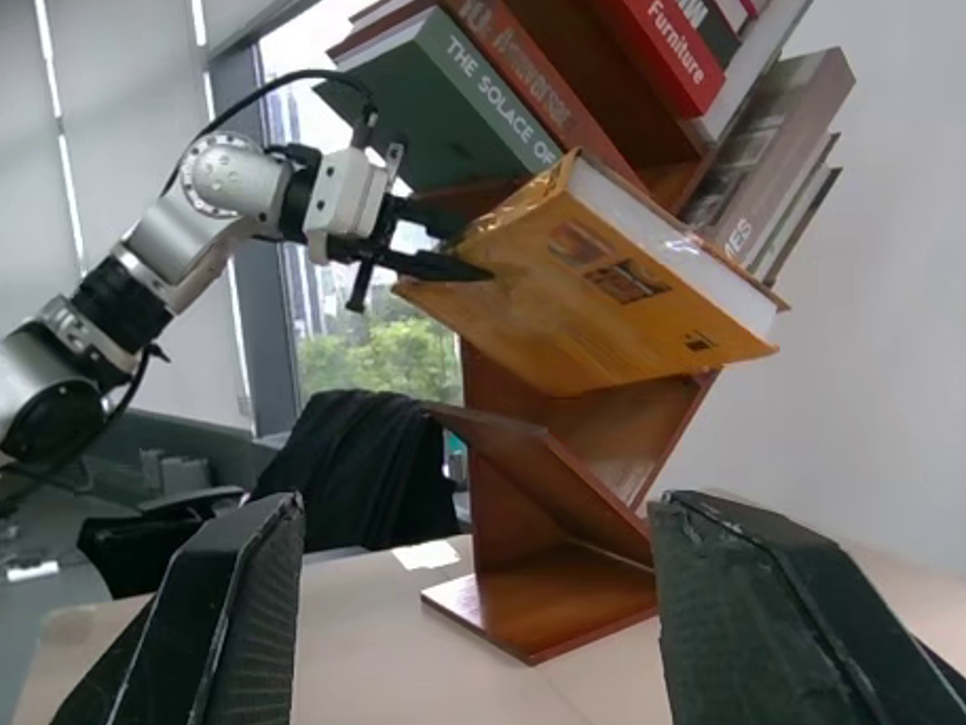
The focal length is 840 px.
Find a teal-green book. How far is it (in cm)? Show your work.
Pixel: (442, 100)
Edge pixels: (376, 38), (495, 178)
Span in pixels = √((495 − 376)² + (178 − 38)²) = 184 px
True span ≈ 12.1 cm
Distance = focal length × true span / span in pixels = 840 × 12.1 / 184 = 55.2 cm
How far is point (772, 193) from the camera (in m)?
0.63
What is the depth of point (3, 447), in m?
0.50
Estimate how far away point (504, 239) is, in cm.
48.9
